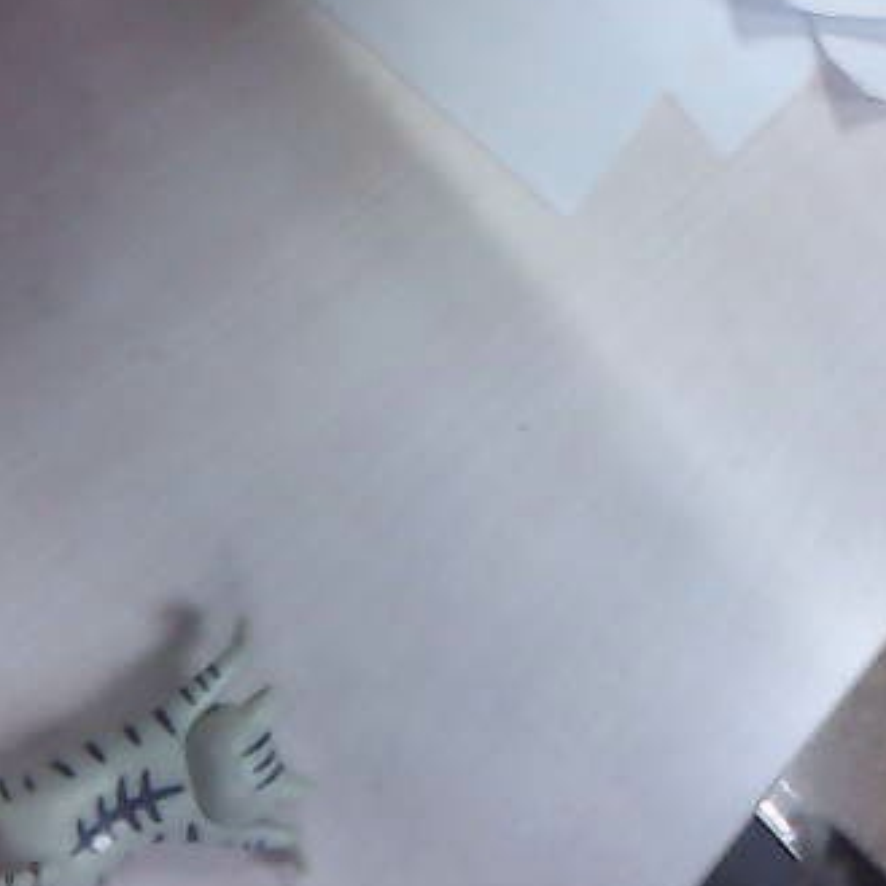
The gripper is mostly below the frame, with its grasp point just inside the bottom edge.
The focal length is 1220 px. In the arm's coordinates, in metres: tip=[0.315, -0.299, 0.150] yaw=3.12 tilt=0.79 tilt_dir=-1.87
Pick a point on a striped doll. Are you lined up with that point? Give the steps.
Striped doll: at (117, 793)
Spot straight below the gripper: (205, 786)
Offset right in the image: about -0.013 m
Offset up in the image: about -0.001 m
Image right, in the arm's axes = (cos(yaw), sin(yaw)) = (cos(3.12), sin(3.12)) = (-1.000, 0.022)
Image up, in the arm's axes = (-sin(yaw), cos(yaw)) = (-0.022, -1.000)
Move = offset right * image right + offset up * image up = -0.013 * (-1.000, 0.022) + (-0.001) * (-0.022, -1.000) = (0.013, 0.001) m
New position = tip + move = (0.315, -0.299) + (0.013, 0.001) = (0.328, -0.298) m
Distance to move = sqrt(0.013^2 + 0.001^2) = 0.013 m
Lined up (within 0.02 m)? 0.013 < 0.02, so yes
